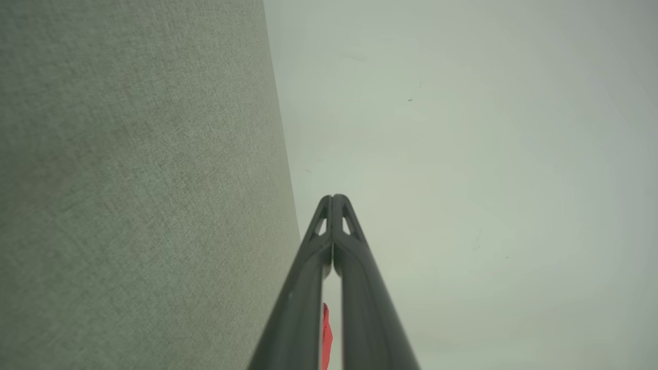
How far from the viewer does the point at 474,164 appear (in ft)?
1.260

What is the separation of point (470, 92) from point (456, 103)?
0.081 ft

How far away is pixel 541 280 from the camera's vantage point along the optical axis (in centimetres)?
45.7

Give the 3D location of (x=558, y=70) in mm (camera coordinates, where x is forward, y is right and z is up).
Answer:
(310, 298, 164)

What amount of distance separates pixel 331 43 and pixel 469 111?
8.77 inches

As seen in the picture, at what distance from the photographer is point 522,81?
1.060 feet

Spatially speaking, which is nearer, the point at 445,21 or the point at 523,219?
the point at 445,21

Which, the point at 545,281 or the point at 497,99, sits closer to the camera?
the point at 497,99

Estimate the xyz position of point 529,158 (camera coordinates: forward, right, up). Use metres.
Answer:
(0.359, 0.294, 0.055)

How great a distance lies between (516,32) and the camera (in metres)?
0.313

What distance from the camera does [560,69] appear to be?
31.0 cm

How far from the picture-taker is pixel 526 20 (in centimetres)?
30.7

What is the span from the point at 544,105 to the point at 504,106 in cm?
5.1

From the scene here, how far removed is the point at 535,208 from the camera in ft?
1.299

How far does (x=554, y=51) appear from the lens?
1.002 ft

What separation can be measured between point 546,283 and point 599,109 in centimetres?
31.8

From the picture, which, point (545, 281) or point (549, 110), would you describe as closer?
point (549, 110)

